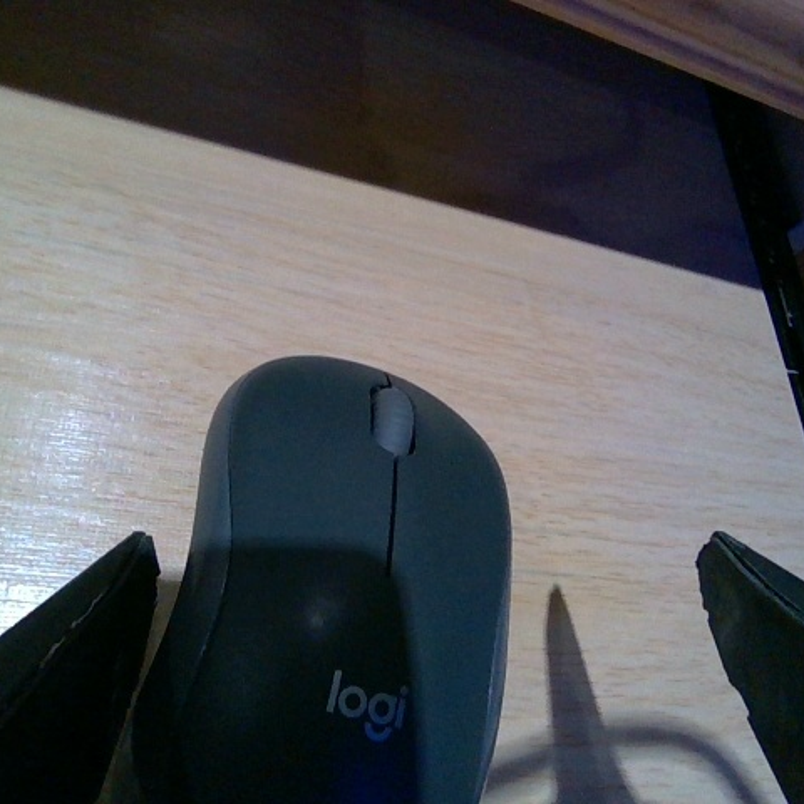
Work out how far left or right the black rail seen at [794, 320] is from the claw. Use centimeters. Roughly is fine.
Right 13 centimeters.

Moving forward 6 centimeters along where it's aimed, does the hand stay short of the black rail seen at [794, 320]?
Yes.

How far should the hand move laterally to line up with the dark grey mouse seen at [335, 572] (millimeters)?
Left 12 millimeters.

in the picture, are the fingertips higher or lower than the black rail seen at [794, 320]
Lower.

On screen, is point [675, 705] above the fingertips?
No.

